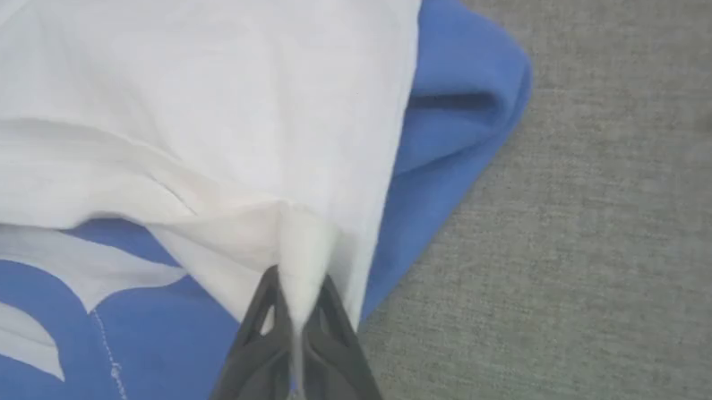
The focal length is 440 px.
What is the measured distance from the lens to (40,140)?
15.3cm

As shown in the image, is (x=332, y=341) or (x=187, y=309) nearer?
(x=332, y=341)

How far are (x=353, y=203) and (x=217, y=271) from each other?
4.3 centimetres

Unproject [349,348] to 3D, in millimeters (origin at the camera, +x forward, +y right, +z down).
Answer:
(79, -1, 27)

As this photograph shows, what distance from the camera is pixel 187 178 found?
13.2 cm

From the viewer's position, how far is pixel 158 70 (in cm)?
14.7

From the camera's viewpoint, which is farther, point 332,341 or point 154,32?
point 154,32

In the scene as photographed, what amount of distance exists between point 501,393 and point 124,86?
156 millimetres

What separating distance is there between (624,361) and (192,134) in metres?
0.14

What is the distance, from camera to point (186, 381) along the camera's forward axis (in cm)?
13.0

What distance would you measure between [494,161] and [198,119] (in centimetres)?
9.4

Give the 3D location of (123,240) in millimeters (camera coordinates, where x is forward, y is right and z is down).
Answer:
(147, -83, 14)

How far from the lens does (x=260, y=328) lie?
8.4cm

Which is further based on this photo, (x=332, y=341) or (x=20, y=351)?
(x=20, y=351)

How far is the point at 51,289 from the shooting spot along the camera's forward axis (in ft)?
0.49

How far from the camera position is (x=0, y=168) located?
152mm

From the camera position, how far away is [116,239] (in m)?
0.15

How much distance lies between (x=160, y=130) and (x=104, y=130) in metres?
0.03

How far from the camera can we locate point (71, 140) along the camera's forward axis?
150 millimetres

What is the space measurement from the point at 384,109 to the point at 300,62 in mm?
35

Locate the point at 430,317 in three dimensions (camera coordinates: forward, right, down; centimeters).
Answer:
(13.4, 2.2, 3.5)
